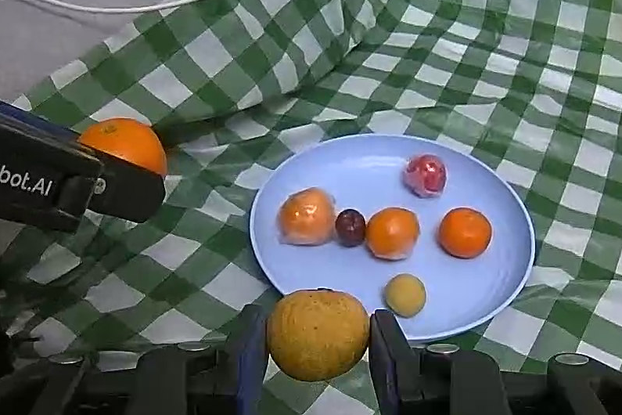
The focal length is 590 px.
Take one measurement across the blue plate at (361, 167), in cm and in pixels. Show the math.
True size ≈ 20.1 cm
Edge pixels: (264, 184), (527, 278)
Size in pixels = √((527 − 264)² + (278 − 184)²) = 279 px
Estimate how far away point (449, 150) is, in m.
0.468
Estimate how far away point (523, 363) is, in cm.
34.5
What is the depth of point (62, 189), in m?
0.135
